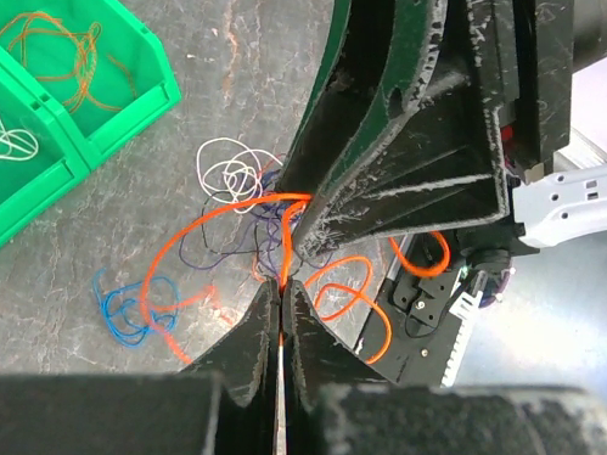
Along the camera's viewing axis, the surface at (x=464, y=301) is 593 mm out.
The surface at (x=485, y=241) has a depth from the camera of 475 mm.
The depth of the surface at (x=282, y=66) is 579 mm.
The distance between the camera and the surface at (x=479, y=90) comes out to 134 mm.
The surface at (x=395, y=224) appears at a camera distance of 184 mm.
The estimated depth of the surface at (x=389, y=4) from the camera is 147 mm.
